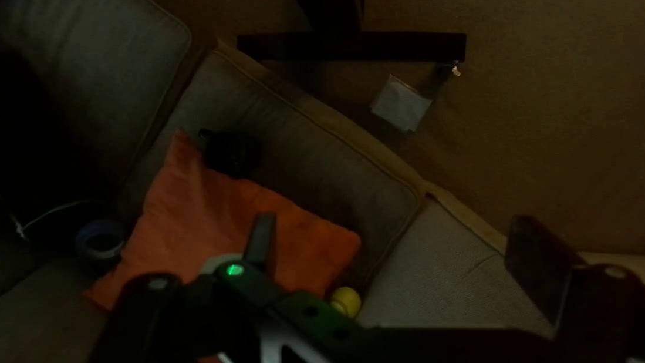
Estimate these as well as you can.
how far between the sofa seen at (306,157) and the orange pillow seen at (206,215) Around 24.1 cm.
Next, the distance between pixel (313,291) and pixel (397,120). Around 67.5 cm.
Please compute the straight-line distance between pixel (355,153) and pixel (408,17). Around 61.2 cm.
